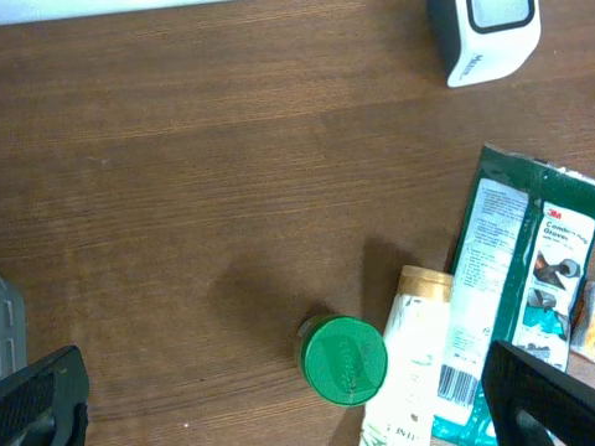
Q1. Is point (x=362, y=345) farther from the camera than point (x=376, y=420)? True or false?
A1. false

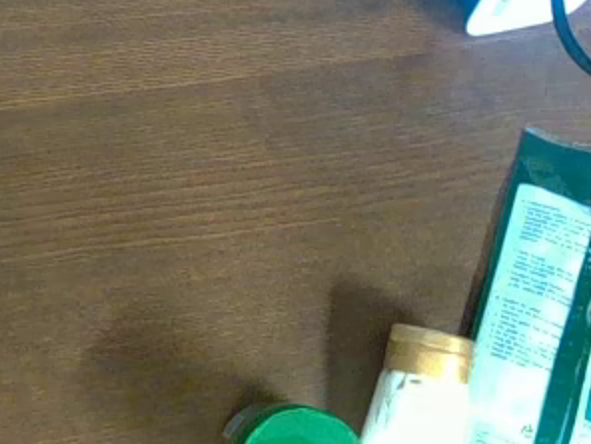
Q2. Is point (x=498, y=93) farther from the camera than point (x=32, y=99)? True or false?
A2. true

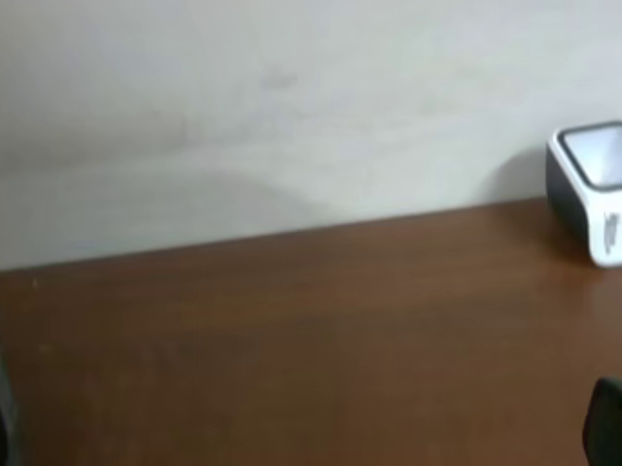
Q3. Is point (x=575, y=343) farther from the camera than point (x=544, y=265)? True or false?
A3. false

